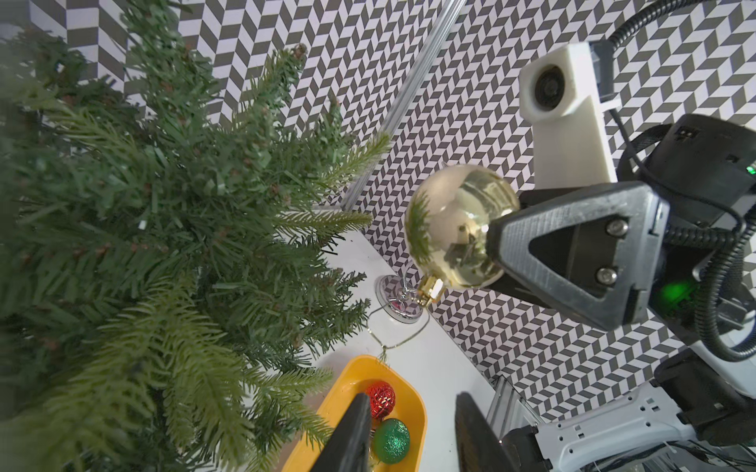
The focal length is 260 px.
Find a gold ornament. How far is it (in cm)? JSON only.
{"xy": [454, 220], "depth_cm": 11.8}
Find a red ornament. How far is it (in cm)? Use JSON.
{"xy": [380, 399], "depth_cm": 45.2}
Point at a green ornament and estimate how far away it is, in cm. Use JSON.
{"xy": [392, 441], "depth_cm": 40.5}
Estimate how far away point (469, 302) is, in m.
0.77
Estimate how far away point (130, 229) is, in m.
0.13
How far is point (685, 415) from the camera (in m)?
0.32
